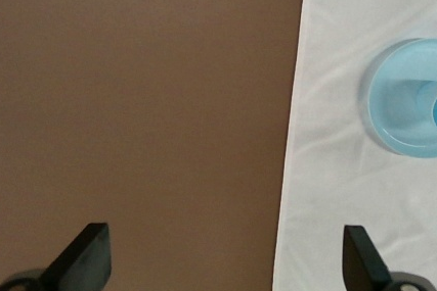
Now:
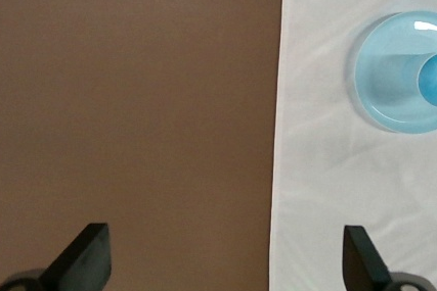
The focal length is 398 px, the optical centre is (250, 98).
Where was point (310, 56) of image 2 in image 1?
[325, 77]
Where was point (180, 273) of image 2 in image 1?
[185, 282]
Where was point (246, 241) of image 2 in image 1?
[251, 254]
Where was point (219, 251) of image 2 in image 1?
[224, 263]
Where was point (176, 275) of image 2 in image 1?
[181, 284]
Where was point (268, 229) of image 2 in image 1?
[274, 243]
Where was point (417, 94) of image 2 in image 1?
[429, 120]
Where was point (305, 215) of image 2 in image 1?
[311, 232]
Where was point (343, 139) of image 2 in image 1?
[353, 159]
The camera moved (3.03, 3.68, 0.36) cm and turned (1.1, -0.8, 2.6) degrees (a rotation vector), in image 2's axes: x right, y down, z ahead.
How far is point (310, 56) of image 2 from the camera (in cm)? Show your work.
In image 1: (325, 77)
Lens distortion: small
With the camera's turn undone = (325, 77) rotated by (-1.1, 0.8, -2.6) degrees = (330, 81)
Parallax in y = 81 - 56 = 25 px
Pixels from centre = 81 - 98 = -17 px
Depth = (focal length * move down - pixels from centre * move ahead) / parallax = (398 * 3.68 - (-17) * 0.36) / 25 = (1464.64 - (-6.12)) / 25 = 1470.76 / 25 = 58.8 cm
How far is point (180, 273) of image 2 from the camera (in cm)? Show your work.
In image 1: (185, 282)
Lens distortion: small
With the camera's turn undone = (185, 282) rotated by (-1.1, 0.8, -2.6) degrees = (199, 294)
Parallax in y = 294 - 273 = 21 px
Pixels from centre = 294 - 98 = 196 px
Depth = (focal length * move down - pixels from centre * move ahead) / parallax = (398 * 3.68 - 196 * 0.36) / 21 = (1464.64 - 70.56) / 21 = 1394.08 / 21 = 66.4 cm
